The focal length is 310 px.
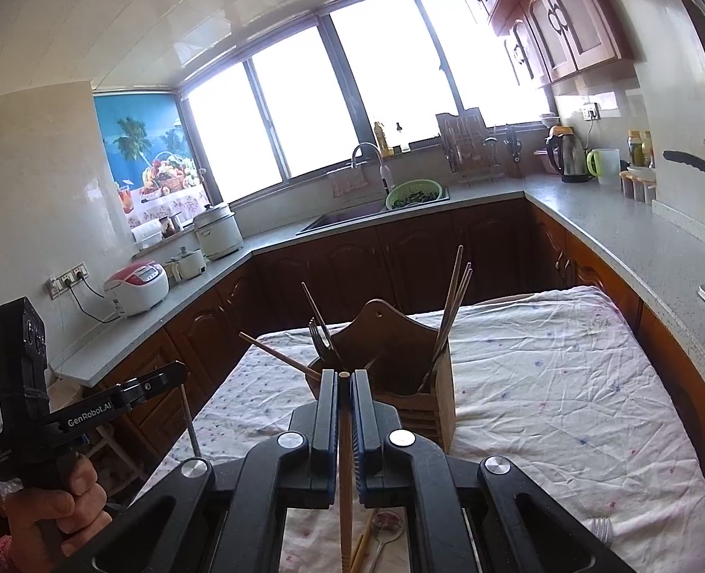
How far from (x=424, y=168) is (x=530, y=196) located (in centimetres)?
79.1

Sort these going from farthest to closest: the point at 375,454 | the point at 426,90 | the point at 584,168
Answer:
the point at 426,90, the point at 584,168, the point at 375,454

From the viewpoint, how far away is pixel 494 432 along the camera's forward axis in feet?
1.07

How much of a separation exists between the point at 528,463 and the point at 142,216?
2.23m

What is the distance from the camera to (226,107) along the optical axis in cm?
206.7

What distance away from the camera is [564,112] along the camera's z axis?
140.3 cm

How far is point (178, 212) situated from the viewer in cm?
201.3

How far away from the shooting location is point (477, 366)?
1.463 feet

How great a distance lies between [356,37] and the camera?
1.65 meters

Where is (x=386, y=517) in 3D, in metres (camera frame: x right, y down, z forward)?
(0.037, 0.232, 0.252)

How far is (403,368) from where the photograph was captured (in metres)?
0.34

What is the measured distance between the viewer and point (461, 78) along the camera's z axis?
1624mm

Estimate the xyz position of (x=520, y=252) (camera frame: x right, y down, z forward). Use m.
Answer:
(0.769, -0.159, 1.279)

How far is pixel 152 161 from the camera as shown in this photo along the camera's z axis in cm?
178.8

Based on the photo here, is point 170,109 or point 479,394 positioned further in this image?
point 170,109

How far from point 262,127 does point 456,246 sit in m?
1.70

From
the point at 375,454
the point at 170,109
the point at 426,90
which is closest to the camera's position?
the point at 375,454

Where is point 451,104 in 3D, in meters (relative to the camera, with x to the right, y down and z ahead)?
(0.649, -1.181, 1.717)

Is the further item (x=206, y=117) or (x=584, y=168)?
(x=206, y=117)

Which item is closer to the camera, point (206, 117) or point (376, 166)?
point (376, 166)

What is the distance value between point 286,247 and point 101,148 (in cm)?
133.4

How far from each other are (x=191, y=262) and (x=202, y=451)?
1.30 metres

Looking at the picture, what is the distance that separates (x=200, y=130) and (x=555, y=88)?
2694 mm
